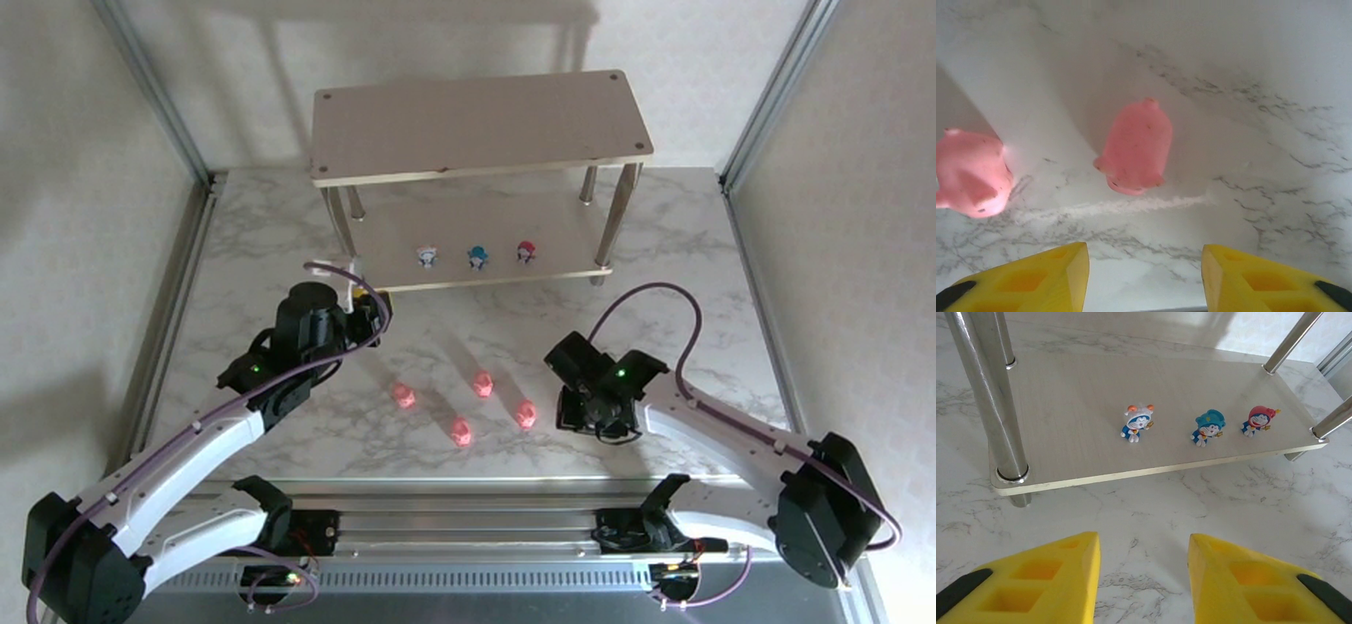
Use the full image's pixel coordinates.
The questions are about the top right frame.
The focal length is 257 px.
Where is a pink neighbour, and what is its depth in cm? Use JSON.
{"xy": [968, 172], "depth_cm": 12.2}
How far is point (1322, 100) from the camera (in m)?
0.128
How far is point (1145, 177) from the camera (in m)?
0.120
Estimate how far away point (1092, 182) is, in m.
0.144
